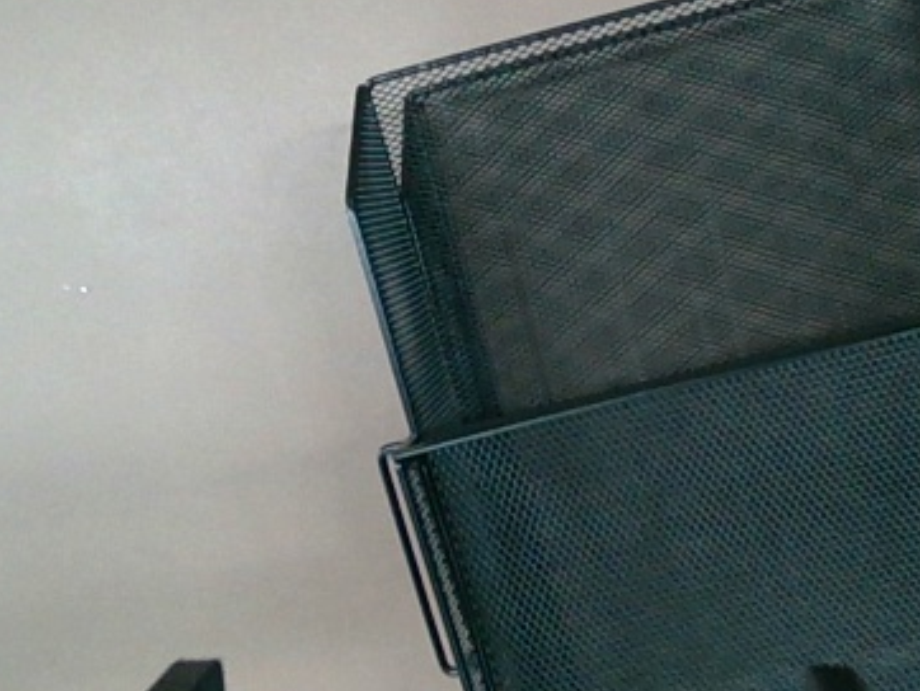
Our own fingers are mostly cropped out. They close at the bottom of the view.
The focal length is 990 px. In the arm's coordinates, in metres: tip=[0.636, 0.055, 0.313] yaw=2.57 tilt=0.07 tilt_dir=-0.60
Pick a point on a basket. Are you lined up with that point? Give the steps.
Basket: at (855, 466)
Where the gripper would land: (604, 381)
Offset right in the image ≈ 0.120 m
Offset up in the image ≈ -0.042 m
Image right, in the arm's axes = (cos(yaw), sin(yaw)) = (cos(2.57), sin(2.57)) = (-0.841, 0.541)
Image up, in the arm's axes = (-sin(yaw), cos(yaw)) = (-0.541, -0.841)
Move = offset right × image right + offset up × image up = 0.120 × (-0.841, 0.541) + (-0.042) × (-0.541, -0.841) = (-0.078, 0.100) m
New position = tip + move = (0.636, 0.055) + (-0.078, 0.100) = (0.558, 0.155) m
Length of the move = √((-0.078)² + 0.100²) = 0.127 m
Lined up (within 0.02 m)? 0.127 ≥ 0.02, so no
